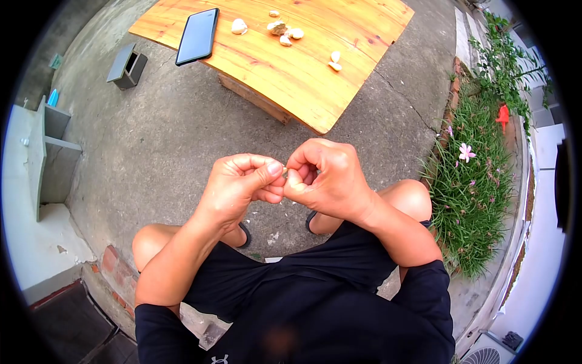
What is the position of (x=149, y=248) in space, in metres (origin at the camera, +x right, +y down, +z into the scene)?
(-0.264, 0.120, 0.275)

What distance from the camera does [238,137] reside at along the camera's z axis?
0.78m

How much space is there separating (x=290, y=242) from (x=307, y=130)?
497mm

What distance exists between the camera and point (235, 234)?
2.175ft

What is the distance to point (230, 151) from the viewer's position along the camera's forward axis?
0.78m

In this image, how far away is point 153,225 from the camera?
312mm

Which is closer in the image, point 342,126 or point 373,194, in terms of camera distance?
point 373,194

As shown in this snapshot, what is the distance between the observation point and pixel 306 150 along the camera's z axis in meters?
0.22

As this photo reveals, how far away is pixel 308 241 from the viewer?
0.80 m

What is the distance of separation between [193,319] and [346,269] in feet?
2.91

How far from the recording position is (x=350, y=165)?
203 millimetres

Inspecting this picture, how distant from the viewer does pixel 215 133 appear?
77.2 cm

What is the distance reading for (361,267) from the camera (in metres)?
0.41

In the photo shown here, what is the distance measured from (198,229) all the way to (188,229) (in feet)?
0.06

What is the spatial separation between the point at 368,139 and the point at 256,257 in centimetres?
75.6

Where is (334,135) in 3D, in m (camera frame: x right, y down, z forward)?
(0.221, -0.231, 0.811)

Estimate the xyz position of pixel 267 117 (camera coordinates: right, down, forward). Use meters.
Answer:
(-0.083, -0.304, 0.784)

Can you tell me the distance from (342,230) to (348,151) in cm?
34.9

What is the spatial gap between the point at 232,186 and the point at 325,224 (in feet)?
1.68
